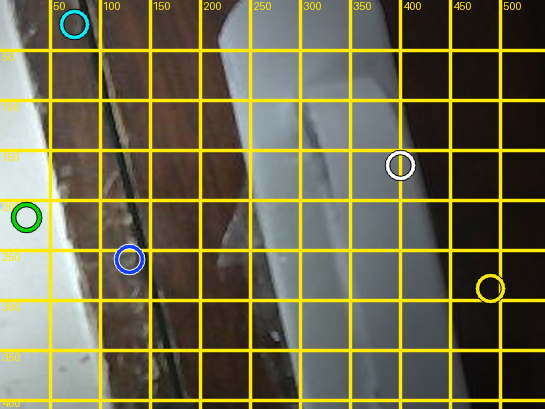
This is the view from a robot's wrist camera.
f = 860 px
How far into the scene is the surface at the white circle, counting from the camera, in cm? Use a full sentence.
The range from the camera to the surface at the white circle is 12.2cm.
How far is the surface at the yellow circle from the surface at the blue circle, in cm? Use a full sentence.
The straight-line distance between the surface at the yellow circle and the surface at the blue circle is 6.7cm.
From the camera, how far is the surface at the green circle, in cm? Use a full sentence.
The surface at the green circle sits 16.4cm from the camera.
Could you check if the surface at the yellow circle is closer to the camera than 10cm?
No.
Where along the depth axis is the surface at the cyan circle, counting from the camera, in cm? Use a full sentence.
The z-distance from the camera to the surface at the cyan circle is 15.7cm.
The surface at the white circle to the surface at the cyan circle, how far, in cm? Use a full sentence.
A straight line from the surface at the white circle to the surface at the cyan circle would be 6.9cm long.
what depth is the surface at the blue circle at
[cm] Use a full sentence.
Measured from the camera, the surface at the blue circle is 15.9cm away.
